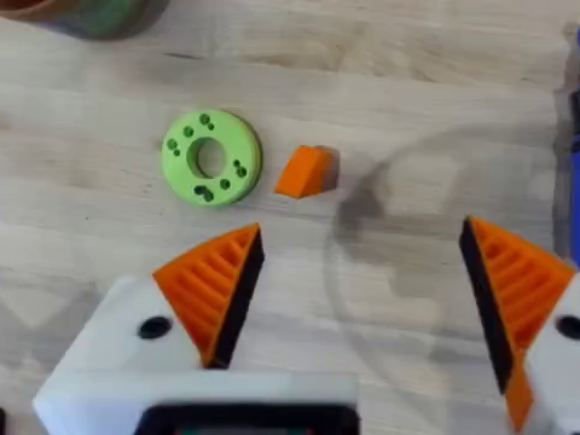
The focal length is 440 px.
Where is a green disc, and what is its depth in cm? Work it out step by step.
Location: (215, 191)
Edges: (162, 158), (260, 158)
Size in the image = 260 - 162 = 98 px
Actual size ≈ 9.1 cm
Distance = focal length * actual size / size in the image = 440 * 9.1 / 98 = 40.9 cm
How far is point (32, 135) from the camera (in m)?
0.44
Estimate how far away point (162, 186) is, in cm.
42.7
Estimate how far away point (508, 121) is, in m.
0.39
